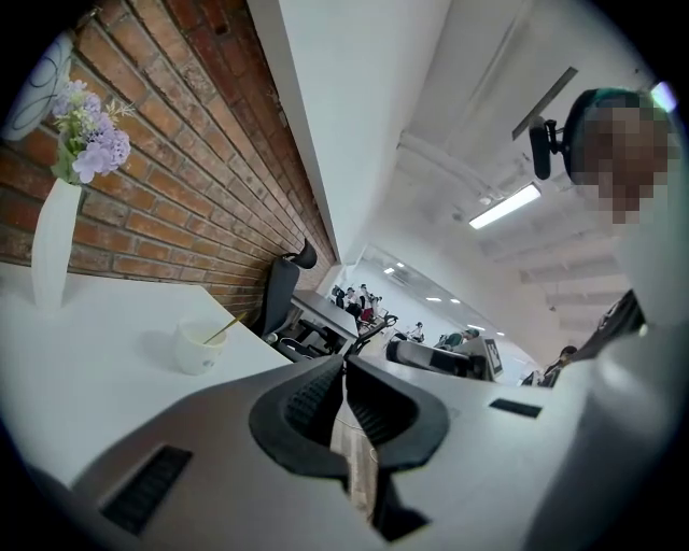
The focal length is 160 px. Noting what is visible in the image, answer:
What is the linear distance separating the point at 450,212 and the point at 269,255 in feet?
9.84

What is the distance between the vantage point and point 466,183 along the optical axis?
152.6cm

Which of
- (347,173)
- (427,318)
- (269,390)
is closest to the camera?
(269,390)

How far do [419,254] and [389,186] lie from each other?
1.53m

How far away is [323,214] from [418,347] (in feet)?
3.81

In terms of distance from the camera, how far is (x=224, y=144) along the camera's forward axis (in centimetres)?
33.6

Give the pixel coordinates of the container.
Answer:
(198, 348)

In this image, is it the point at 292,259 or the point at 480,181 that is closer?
the point at 292,259

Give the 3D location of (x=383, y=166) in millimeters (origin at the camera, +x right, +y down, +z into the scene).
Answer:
(447, -1257, 1617)

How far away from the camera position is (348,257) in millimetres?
3227

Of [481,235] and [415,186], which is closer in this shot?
[415,186]

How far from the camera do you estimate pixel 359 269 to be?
4.55 meters

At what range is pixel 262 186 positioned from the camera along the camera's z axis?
1.924 ft

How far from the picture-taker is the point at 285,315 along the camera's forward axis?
49.66 inches

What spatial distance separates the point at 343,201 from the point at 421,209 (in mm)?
2489

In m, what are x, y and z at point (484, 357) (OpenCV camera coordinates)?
(0.186, 0.108, 0.162)

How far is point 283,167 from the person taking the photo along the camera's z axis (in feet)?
2.04

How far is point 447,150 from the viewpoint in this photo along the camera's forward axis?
1.45 meters
